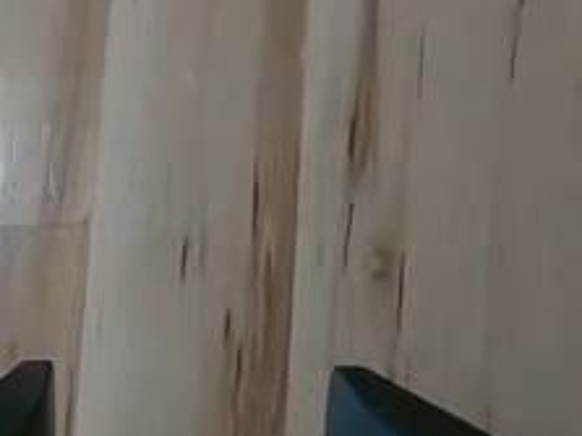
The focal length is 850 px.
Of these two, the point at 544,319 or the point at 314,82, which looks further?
the point at 314,82

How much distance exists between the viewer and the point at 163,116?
6.46 inches

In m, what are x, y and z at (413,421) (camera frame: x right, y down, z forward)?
(0.012, 0.022, 0.092)

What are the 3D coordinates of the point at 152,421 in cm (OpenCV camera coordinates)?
(-2.6, 3.8, 15.3)

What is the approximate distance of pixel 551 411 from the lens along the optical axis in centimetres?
12.6

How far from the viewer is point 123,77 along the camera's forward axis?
17.0 cm

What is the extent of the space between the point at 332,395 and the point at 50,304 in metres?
0.083

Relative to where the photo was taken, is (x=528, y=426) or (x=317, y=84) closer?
(x=528, y=426)

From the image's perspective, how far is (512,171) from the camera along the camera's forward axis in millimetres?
135

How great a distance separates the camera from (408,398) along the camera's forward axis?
0.325 ft

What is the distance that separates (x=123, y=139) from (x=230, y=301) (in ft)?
0.137

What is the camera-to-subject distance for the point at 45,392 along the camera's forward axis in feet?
0.299

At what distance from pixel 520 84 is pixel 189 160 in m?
0.059

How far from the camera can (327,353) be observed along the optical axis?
5.56 inches

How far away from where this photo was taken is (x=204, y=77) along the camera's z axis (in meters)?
0.162

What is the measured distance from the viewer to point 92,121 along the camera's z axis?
0.172 m

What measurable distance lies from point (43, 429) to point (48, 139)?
10.1 cm

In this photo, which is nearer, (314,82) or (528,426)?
(528,426)

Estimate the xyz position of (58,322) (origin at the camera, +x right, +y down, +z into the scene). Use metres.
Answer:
(-0.048, 0.021, 0.167)

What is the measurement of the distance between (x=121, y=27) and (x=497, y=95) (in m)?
0.077

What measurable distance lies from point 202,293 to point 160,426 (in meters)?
0.026
